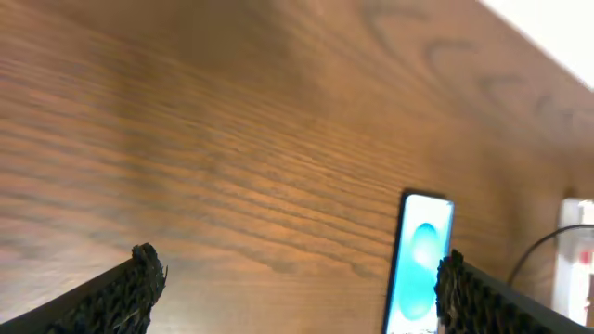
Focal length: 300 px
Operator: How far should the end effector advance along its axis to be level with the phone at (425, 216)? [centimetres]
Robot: 19.4 centimetres.
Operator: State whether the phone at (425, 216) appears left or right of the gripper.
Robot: Right, judging by the image.
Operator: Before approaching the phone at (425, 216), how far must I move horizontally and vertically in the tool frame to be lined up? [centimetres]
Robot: Move the gripper 13.3 centimetres to the right and 11.6 centimetres down.
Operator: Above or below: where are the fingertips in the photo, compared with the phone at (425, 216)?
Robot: The fingertips appear below the phone at (425, 216) in the photo.
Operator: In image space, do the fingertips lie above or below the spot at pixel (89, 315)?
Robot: In the photo, the fingertips are above the spot at pixel (89, 315).
